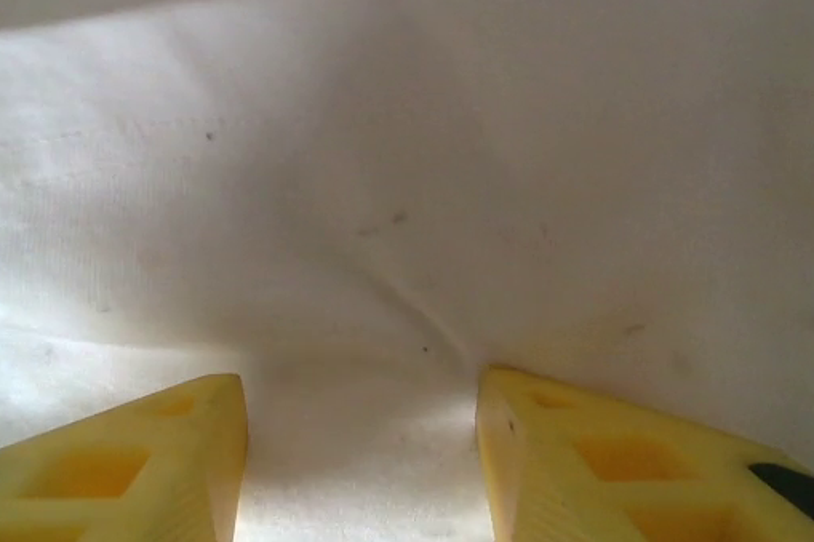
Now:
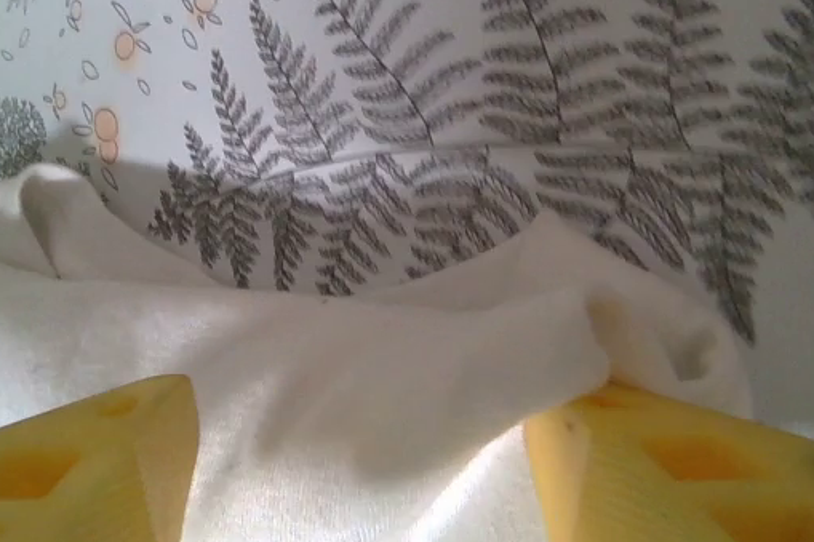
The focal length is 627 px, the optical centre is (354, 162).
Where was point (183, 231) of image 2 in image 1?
out of view
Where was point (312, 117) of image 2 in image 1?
out of view
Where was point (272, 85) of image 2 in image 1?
out of view
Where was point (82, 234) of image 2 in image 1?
out of view
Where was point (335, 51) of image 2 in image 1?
out of view
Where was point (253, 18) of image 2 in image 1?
out of view
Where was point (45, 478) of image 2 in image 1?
on the gripper
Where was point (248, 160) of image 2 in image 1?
out of view
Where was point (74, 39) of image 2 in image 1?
out of view
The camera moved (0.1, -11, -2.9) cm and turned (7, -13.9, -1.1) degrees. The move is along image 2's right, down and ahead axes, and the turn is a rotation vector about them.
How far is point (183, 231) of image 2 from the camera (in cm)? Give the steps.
Same point in image 1: out of view, so can't triangulate
Depth ≈ 16.5 cm
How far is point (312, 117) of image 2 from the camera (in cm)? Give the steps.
Same point in image 1: out of view, so can't triangulate
Depth ≈ 14.0 cm
